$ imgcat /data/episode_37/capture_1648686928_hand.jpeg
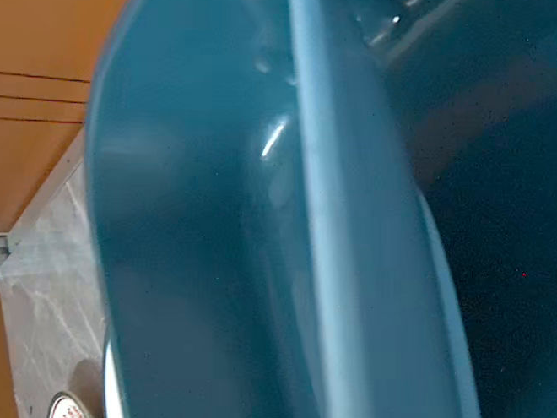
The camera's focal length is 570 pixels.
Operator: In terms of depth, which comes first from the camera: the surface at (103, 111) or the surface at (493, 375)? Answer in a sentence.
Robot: The surface at (493, 375) is closer to the camera.
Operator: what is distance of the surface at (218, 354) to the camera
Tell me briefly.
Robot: Approximately 240 millimetres.
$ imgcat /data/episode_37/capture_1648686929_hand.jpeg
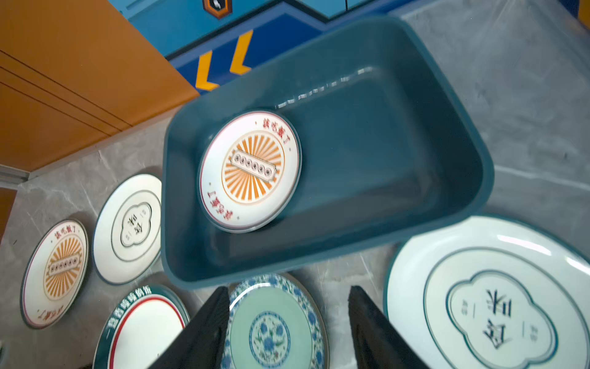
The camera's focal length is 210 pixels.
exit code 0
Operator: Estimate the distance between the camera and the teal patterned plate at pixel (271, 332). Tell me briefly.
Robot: 252 millimetres.
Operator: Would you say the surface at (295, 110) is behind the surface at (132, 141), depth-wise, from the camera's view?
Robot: No
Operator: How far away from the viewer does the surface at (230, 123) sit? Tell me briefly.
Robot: About 343 millimetres.
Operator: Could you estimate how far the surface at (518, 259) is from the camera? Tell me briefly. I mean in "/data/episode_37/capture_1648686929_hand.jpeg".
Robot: Approximately 198 millimetres.
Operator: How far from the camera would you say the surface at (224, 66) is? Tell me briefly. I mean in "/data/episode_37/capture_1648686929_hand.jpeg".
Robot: About 404 millimetres from the camera.
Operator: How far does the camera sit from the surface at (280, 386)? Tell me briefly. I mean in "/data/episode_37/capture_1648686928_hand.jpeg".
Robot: Approximately 244 millimetres.
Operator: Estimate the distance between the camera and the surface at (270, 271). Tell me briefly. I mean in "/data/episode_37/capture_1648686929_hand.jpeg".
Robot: Roughly 204 millimetres.
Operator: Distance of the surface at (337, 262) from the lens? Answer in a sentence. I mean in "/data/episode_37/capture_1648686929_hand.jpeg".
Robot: The surface at (337, 262) sits about 254 millimetres away.
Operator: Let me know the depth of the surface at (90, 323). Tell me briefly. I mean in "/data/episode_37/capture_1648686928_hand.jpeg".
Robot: Depth: 516 millimetres.
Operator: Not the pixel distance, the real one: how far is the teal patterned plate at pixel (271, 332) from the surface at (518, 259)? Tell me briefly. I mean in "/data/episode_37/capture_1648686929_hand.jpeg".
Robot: Around 267 millimetres, point to point.
